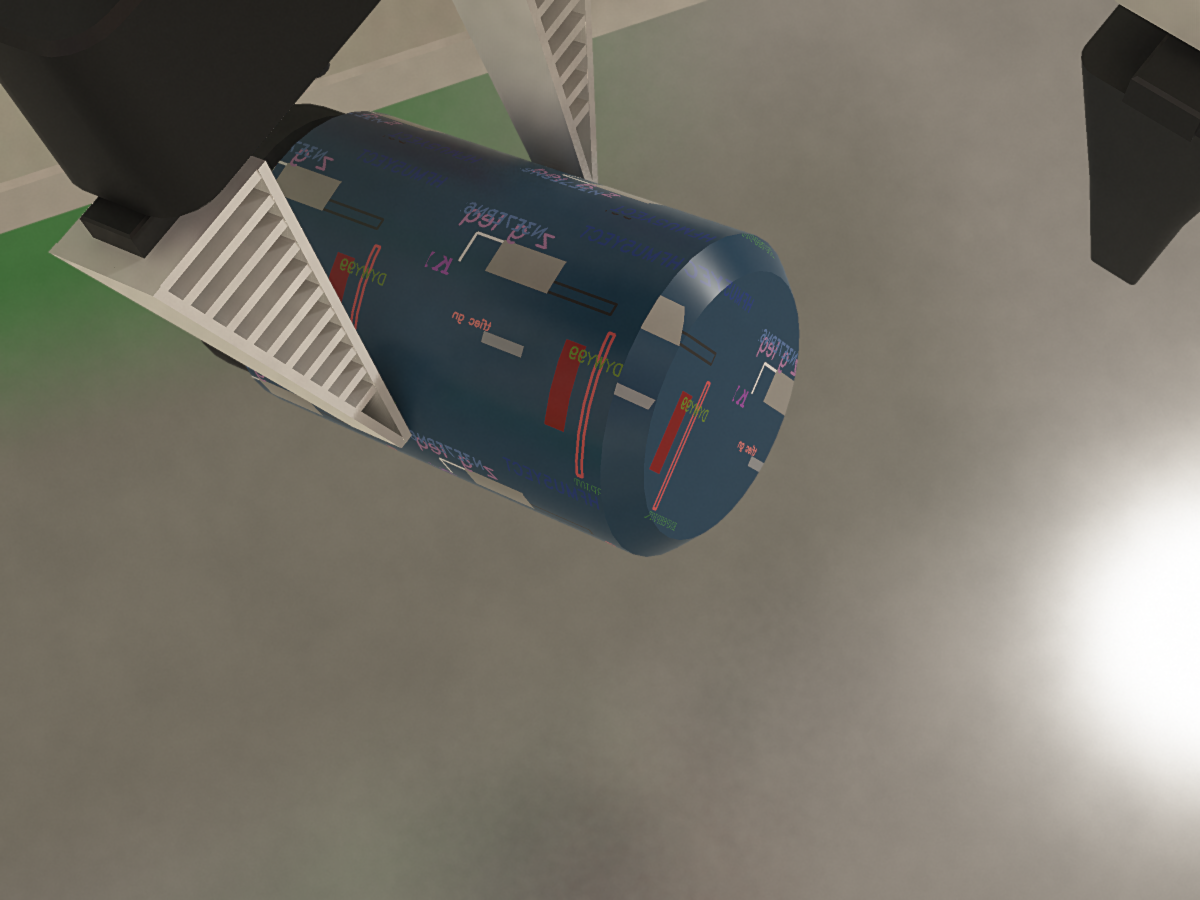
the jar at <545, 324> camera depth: 372 mm
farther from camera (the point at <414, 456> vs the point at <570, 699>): The point at <570, 699>
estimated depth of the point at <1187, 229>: 1367 mm
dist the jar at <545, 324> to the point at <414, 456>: 58 mm
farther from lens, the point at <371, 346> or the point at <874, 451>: The point at <874, 451>
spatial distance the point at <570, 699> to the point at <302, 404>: 858 mm
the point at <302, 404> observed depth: 428 mm
